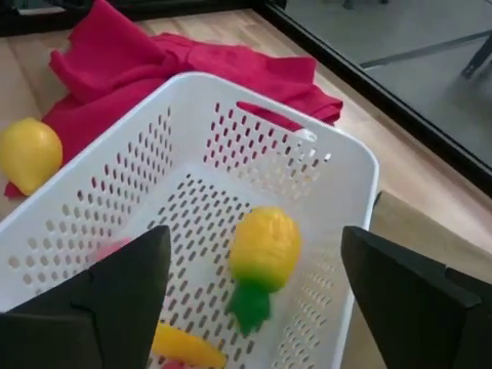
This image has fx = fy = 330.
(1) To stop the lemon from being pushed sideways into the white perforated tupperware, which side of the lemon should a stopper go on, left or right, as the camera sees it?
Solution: right
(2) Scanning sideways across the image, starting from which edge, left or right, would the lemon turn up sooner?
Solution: left
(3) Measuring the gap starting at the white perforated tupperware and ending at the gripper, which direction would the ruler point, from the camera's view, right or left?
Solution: right
